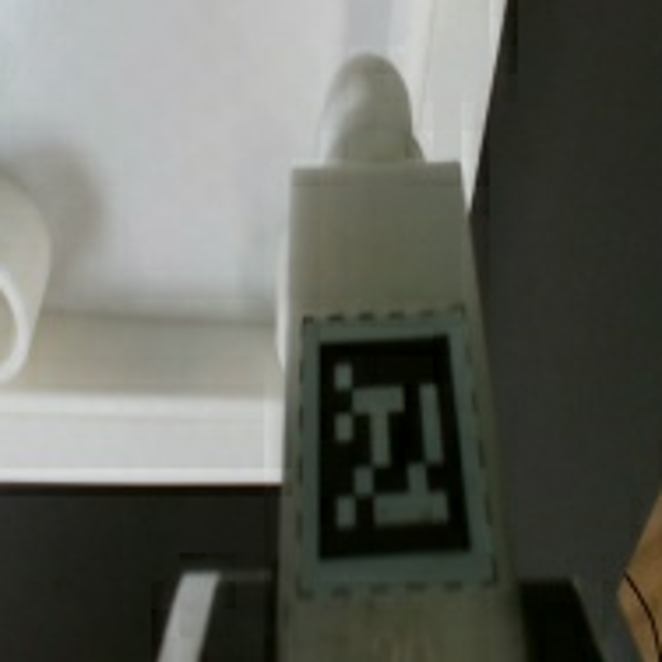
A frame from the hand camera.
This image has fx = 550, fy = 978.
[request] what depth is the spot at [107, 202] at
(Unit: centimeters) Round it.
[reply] roughly 20 centimeters
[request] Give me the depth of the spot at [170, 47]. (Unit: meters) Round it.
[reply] roughly 0.18 meters
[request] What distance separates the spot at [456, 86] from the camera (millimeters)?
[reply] roughly 166 millimeters
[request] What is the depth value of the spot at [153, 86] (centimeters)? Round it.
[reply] roughly 19 centimeters
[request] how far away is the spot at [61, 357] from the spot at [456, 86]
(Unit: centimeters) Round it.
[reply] roughly 15 centimeters
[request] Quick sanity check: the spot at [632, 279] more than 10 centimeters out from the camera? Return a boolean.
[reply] true
